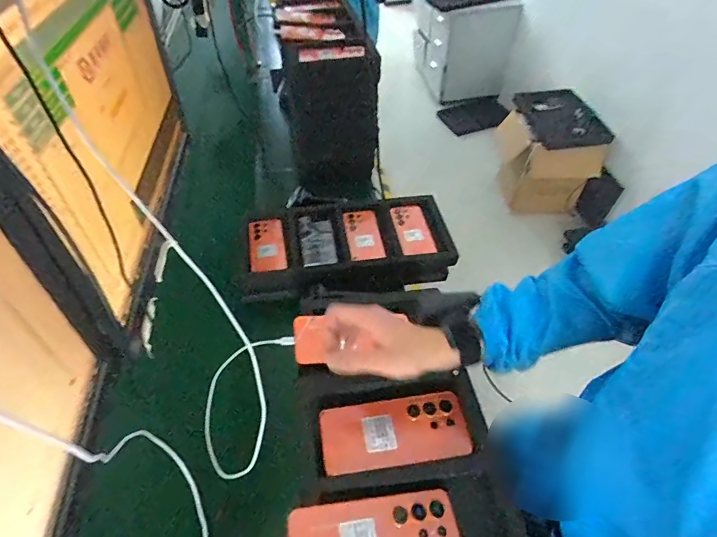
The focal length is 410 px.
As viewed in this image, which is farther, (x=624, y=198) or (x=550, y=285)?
(x=624, y=198)

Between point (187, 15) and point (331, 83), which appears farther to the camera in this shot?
point (331, 83)

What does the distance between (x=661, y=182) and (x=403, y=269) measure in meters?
1.315

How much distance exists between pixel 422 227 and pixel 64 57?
2.620ft

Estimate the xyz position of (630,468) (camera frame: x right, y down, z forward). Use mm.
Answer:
(210, 155, 329)

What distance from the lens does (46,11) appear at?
27.1 cm

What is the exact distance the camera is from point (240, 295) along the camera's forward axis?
90.6 cm

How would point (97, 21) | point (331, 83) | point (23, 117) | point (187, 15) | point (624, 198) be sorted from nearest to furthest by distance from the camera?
point (23, 117) → point (97, 21) → point (187, 15) → point (331, 83) → point (624, 198)

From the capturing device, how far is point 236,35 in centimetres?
152.0

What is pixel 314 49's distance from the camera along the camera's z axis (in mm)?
1060

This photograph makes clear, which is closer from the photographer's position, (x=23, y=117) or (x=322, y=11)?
(x=23, y=117)

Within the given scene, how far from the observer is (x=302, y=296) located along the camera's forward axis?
3.032ft

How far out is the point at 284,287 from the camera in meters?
0.918

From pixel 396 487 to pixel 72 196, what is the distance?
413 millimetres

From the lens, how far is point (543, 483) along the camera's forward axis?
426 mm

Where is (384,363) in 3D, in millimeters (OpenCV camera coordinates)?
(27, 102, 441)

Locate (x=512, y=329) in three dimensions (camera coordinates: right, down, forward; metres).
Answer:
(0.162, 0.064, 0.441)

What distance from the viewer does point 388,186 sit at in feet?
8.091

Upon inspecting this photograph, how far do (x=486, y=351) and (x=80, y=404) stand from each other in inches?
14.80

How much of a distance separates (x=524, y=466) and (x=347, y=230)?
2.152ft

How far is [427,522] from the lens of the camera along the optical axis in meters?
0.424

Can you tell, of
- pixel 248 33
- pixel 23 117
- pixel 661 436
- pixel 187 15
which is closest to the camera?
pixel 23 117

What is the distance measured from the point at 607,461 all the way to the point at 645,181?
1.633 meters
